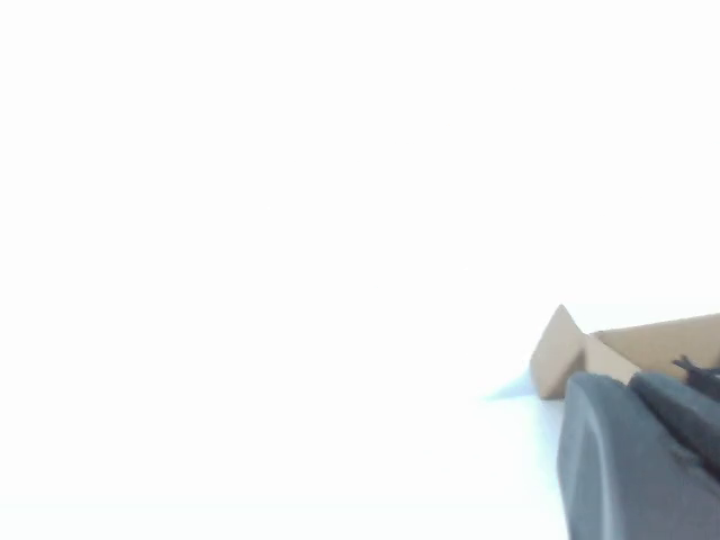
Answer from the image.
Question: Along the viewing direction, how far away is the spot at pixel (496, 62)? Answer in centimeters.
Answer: 59.3

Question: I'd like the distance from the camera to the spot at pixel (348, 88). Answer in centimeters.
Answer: 59.4

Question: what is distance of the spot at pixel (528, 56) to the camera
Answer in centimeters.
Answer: 59.3

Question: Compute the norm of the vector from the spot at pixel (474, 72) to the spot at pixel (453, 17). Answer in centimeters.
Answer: 4.9

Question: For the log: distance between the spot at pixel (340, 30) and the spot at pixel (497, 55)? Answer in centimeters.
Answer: 13.8

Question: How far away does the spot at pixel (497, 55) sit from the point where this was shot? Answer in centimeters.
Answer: 59.1

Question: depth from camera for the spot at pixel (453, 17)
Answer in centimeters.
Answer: 57.7

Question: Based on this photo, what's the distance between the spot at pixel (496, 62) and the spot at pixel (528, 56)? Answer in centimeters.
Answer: 2.7

